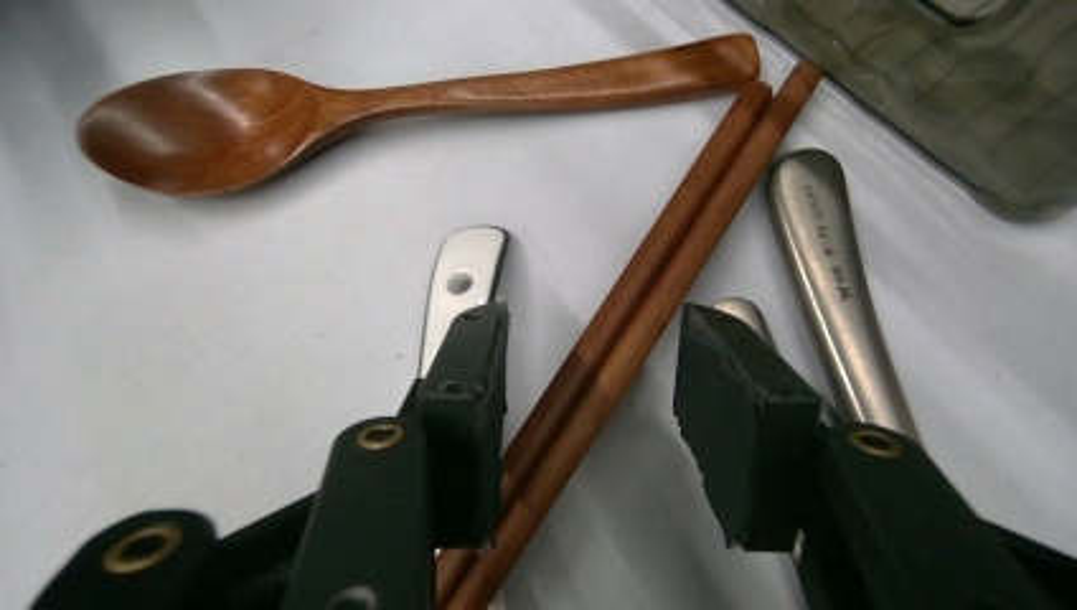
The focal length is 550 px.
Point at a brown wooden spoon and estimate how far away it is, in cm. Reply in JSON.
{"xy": [196, 133], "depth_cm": 15.2}
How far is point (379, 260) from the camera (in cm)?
14.4
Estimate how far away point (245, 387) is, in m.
0.138
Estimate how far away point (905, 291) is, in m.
0.121
